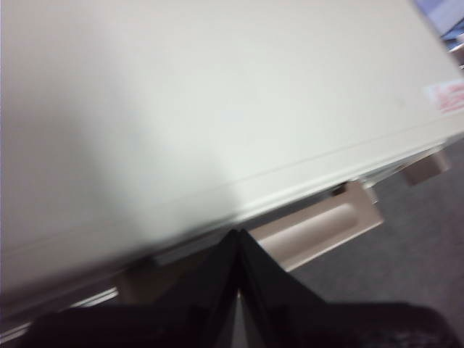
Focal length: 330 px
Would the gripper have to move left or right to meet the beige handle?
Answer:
Right.
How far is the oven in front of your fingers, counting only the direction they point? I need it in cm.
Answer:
Approx. 2.9 centimetres.
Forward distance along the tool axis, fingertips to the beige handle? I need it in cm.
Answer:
Approx. 1.9 centimetres.
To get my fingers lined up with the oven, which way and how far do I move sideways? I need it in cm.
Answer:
Left 0.8 centimetres.
